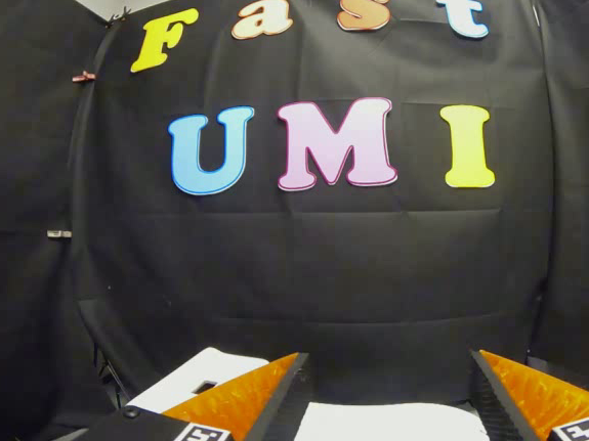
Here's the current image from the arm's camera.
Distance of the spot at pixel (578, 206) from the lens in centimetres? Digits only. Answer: 75.7
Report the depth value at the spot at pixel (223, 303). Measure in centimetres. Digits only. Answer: 98.3
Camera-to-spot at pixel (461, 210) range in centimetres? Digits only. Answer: 86.7
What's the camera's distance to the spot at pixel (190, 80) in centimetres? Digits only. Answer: 106.3
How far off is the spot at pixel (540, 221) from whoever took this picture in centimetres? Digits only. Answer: 84.2
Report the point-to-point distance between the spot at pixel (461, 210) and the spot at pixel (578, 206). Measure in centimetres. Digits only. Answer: 39.9
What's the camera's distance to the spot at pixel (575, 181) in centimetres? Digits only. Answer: 76.7
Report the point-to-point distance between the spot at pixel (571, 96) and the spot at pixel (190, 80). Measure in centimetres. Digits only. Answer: 133.1
